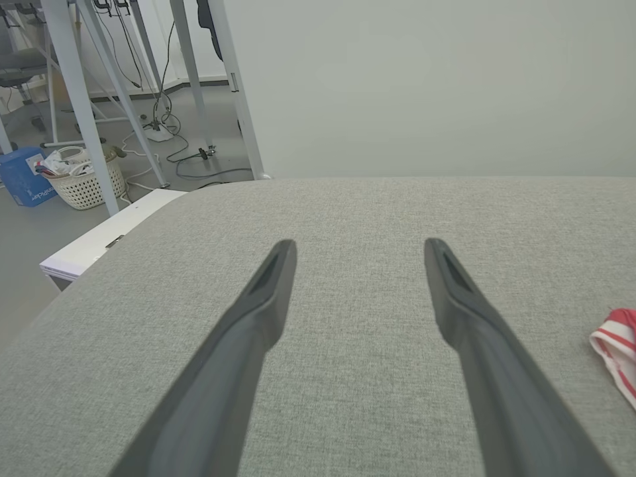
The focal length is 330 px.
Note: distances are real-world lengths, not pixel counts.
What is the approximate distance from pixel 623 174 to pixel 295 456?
0.689m

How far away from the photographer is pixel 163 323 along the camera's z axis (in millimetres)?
261

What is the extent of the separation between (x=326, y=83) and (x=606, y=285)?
52.2 centimetres

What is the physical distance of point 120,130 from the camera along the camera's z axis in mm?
2137

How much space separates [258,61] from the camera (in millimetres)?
592

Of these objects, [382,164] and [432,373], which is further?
[382,164]

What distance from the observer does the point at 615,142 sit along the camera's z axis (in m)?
0.489

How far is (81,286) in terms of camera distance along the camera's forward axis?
33.4cm

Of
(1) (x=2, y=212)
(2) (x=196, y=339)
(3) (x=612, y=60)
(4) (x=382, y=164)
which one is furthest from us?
(1) (x=2, y=212)

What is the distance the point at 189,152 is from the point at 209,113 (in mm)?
674

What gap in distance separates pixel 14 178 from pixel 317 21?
1577mm

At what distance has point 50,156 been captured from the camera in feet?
4.355

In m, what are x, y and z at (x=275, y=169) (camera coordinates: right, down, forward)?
(-0.094, -0.156, 0.734)

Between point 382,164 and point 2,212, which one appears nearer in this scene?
point 382,164

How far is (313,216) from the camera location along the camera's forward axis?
0.347m

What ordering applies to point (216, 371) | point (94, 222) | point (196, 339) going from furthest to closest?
point (94, 222) → point (196, 339) → point (216, 371)

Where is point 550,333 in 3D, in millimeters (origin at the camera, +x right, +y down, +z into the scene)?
(149, 61, 193)

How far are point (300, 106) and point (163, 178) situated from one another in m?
0.960

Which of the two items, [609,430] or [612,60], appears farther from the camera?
[612,60]

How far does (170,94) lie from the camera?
8.644 feet

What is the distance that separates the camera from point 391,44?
0.509 meters

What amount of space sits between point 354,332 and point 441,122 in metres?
0.478

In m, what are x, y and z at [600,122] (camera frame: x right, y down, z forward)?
(0.470, -0.194, 0.479)
